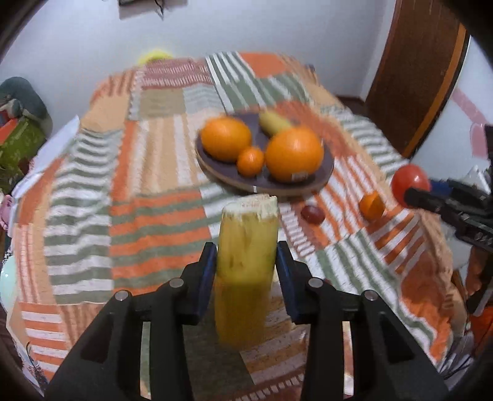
Which arrow key, left or right, moves a cursor on this image from the red tomato near 401,180 toward the small orange near 249,163? -> Left
Where should a text box go to avoid covering the red tomato near 401,180, right or left? -> Left
Which would a lidar pulse from the camera bounce back from later: the red tomato near 401,180 or the small orange near 249,163? -> The small orange
